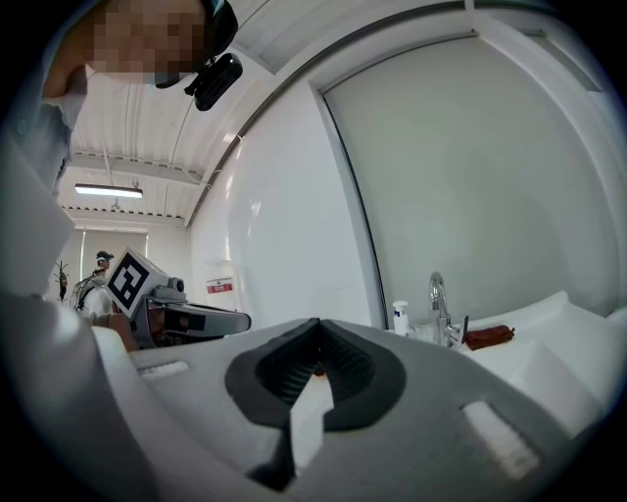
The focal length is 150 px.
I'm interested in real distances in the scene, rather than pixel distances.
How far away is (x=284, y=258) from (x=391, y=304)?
24.91 inches

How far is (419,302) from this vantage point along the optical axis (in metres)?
0.559

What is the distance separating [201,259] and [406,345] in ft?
9.796

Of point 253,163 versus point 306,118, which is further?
point 253,163

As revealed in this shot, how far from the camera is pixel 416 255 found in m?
0.584

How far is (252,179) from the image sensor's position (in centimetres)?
117.6

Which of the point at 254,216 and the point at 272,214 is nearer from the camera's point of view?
the point at 272,214

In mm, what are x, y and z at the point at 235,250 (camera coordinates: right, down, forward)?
(-769, 21, 1305)

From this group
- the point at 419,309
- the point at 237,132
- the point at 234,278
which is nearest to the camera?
the point at 419,309

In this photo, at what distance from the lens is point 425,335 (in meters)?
0.375

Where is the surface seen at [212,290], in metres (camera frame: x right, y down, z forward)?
(-0.822, 0.334, 1.001)

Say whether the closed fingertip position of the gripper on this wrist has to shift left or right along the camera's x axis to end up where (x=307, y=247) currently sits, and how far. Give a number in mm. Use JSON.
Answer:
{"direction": "left", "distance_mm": 41}

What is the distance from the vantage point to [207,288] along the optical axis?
1.005 meters

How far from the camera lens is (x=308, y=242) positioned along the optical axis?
767mm

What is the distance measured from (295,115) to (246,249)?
1.144 meters

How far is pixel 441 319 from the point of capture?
0.344m

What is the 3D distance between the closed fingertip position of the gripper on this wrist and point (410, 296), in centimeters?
66.8

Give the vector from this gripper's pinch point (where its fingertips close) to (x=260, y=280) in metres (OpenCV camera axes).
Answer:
(-0.407, 0.187, 0.928)

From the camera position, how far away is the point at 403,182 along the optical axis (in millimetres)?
625

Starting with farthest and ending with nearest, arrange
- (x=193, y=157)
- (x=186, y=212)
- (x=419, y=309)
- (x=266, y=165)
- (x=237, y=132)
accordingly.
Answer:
(x=186, y=212) → (x=193, y=157) → (x=237, y=132) → (x=266, y=165) → (x=419, y=309)

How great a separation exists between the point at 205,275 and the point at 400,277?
4.474 ft

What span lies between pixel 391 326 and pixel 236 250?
1346 mm

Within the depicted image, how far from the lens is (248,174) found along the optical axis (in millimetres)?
1236

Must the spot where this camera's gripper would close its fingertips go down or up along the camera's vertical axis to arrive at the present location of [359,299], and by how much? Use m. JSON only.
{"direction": "down", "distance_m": 0.162}

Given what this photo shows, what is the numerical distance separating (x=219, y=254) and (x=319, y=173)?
1.533m

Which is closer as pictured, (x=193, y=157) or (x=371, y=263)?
(x=371, y=263)

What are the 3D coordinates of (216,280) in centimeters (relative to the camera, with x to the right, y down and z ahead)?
(-79.8, 25.9, 103.0)
